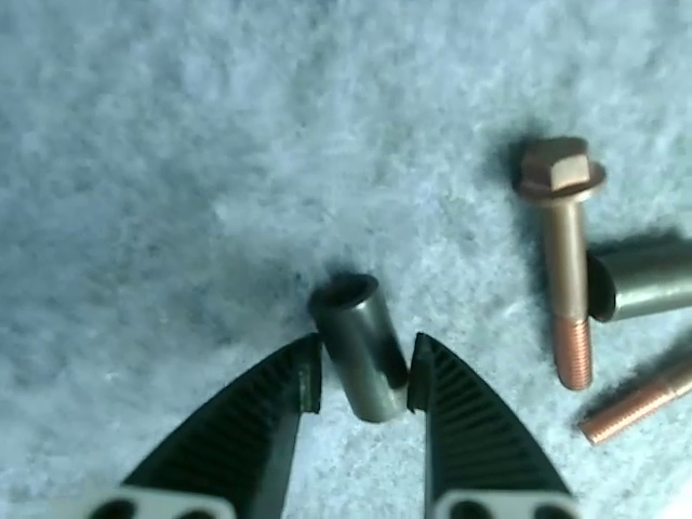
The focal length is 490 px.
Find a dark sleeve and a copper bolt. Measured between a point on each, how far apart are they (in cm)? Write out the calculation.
Dark sleeve: pixel (357, 336), depth ≈ 11.2 cm
Copper bolt: pixel (562, 271), depth ≈ 12.6 cm
Gap in the image plane ≈ 5.5 cm
Depth gap = 12.6 − 11.2 = 1.4 cm
Distance = √(gap in the image plane² + depth gap²) = √(5.5² + 1.4²) = 5.7 cm
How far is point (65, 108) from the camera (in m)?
0.098
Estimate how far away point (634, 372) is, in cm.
15.8
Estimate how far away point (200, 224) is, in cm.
11.2
